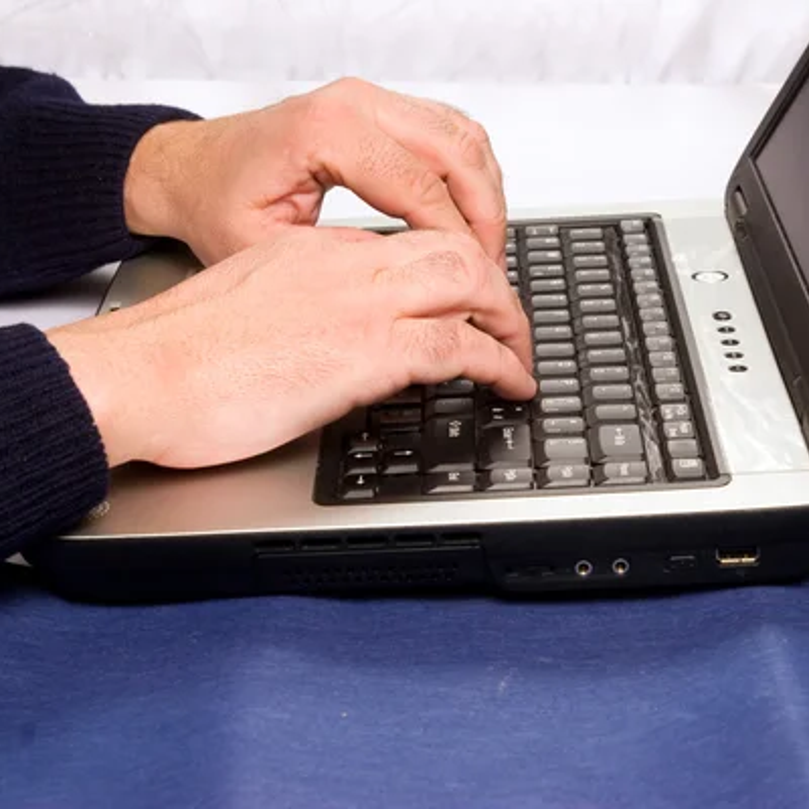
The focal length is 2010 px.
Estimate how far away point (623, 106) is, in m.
0.964
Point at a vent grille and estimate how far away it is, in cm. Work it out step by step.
Location: (365, 573)
Opposite edges: (276, 575), (458, 573)
Size in pixels = √((458 - 276)² + (575 - 573)²) = 182 px
Physical size ≈ 5.6 cm
Depth = focal length × physical size / size in pixels = 2010 × 5.6 / 182 = 61.8 cm
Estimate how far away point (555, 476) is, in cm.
61.4
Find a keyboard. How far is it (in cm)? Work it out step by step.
Location: (575, 403)
Opposite edges: (320, 500), (729, 326)
Size in pixels = √((729 - 320)² + (500 - 326)²) = 444 px
Physical size ≈ 14.4 cm
Depth = focal length × physical size / size in pixels = 2010 × 14.4 / 444 = 65.2 cm
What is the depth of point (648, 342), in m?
0.683
